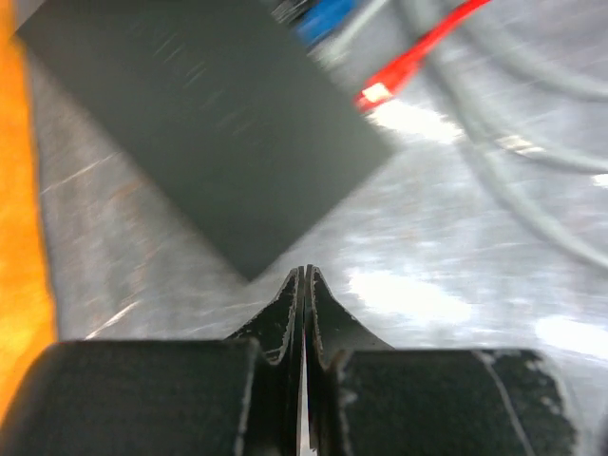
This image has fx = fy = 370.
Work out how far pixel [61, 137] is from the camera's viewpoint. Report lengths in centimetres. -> Maybe 20.0 cm.
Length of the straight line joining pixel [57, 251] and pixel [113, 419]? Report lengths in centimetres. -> That's roughly 21.8 cm.
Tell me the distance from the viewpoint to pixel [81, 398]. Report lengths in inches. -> Depth: 1.2 in.
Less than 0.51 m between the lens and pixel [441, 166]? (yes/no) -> Yes
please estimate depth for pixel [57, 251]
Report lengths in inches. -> The depth is 8.2 in.
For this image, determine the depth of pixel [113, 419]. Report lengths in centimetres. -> Somewhere near 3.0 cm.
